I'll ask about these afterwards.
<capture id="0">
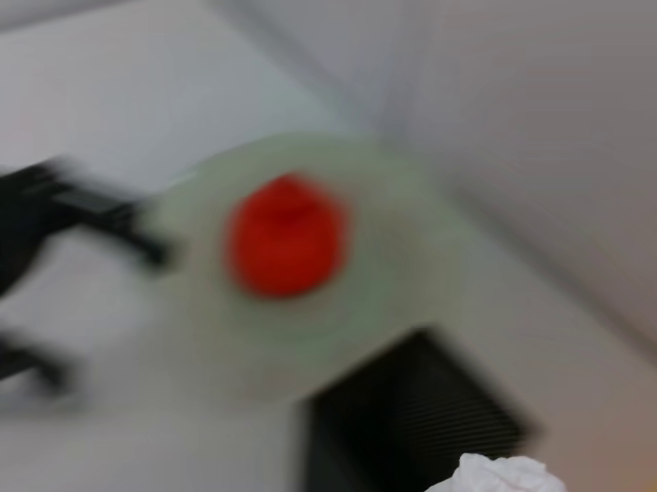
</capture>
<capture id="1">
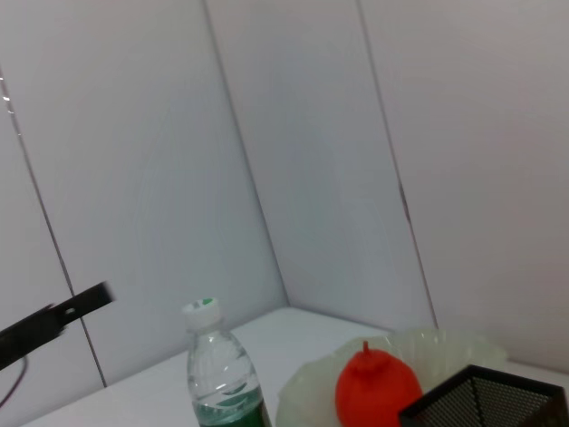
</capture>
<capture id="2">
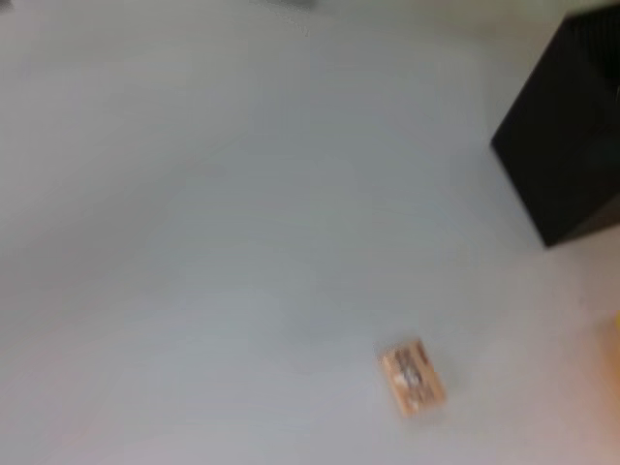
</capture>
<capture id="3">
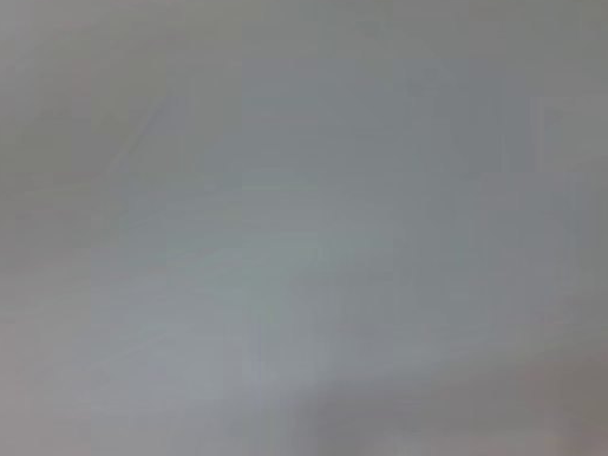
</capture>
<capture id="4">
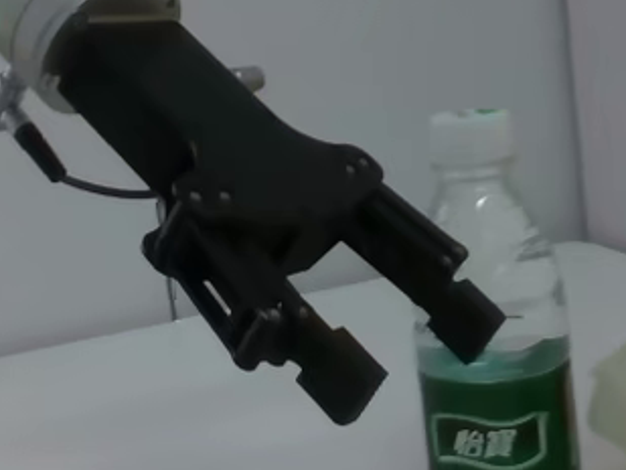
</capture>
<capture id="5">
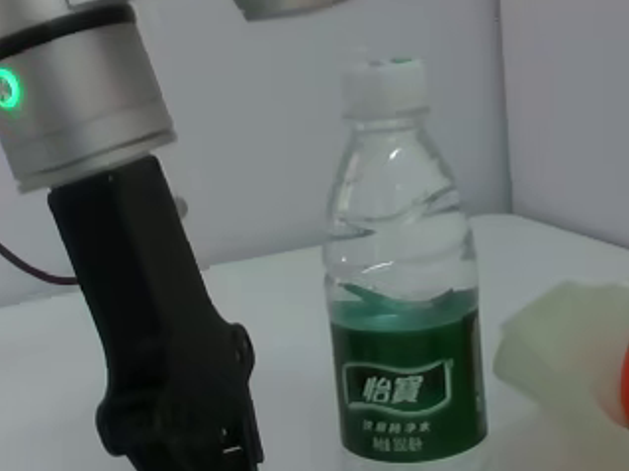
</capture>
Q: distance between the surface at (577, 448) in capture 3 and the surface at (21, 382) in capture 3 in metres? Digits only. 0.173
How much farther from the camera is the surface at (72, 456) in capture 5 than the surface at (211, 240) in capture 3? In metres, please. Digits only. 0.343
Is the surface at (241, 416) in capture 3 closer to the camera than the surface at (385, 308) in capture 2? Yes.
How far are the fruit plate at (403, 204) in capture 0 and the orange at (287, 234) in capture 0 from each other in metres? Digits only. 0.105
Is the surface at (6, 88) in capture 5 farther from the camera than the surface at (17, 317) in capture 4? No.
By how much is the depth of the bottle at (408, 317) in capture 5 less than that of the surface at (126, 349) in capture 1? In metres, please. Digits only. 0.454
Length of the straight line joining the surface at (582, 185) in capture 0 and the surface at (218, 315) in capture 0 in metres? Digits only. 0.262
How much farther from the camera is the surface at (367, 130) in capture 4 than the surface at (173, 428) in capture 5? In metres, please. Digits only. 0.531
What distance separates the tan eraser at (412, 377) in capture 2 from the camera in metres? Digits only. 0.283
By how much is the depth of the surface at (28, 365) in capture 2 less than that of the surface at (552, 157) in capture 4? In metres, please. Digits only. 0.702
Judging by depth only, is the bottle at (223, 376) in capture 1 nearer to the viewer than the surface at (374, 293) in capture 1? Yes.
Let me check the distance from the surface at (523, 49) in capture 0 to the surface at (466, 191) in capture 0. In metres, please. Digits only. 0.135
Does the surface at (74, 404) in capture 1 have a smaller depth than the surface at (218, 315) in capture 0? No.
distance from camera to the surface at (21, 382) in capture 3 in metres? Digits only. 0.221
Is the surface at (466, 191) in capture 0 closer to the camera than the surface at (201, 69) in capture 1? Yes.
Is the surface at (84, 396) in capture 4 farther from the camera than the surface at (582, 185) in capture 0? Yes.
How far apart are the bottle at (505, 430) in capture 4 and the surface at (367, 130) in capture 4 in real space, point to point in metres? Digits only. 0.505
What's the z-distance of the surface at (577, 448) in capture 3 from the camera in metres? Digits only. 0.223
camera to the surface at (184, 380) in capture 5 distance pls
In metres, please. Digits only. 0.408
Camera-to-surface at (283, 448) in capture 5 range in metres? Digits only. 0.561
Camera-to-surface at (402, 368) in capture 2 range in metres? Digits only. 0.285
